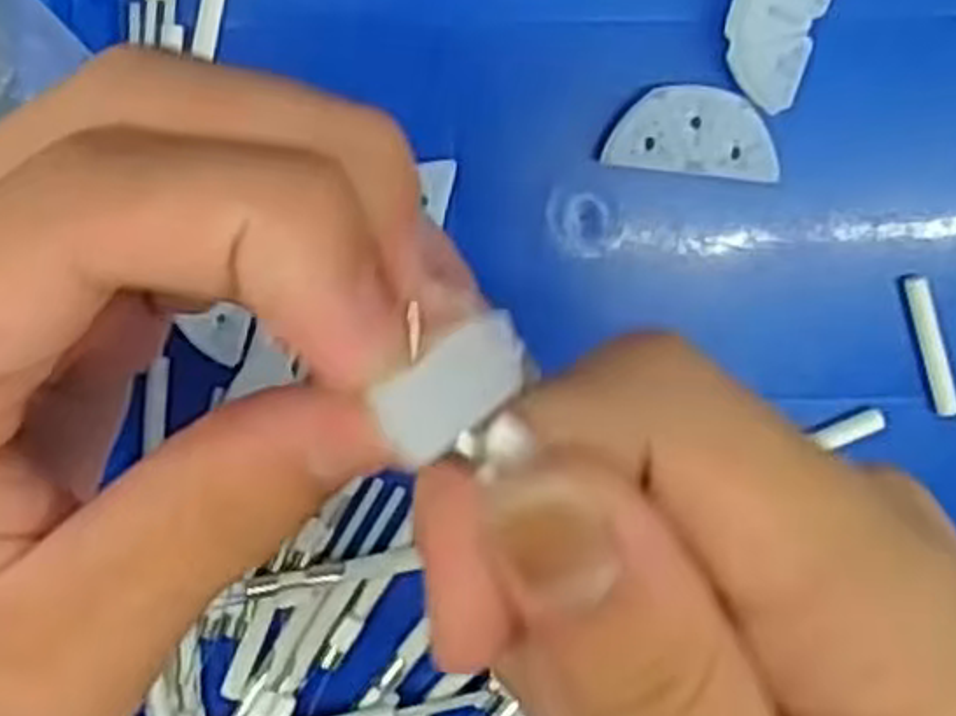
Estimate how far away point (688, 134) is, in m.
0.277
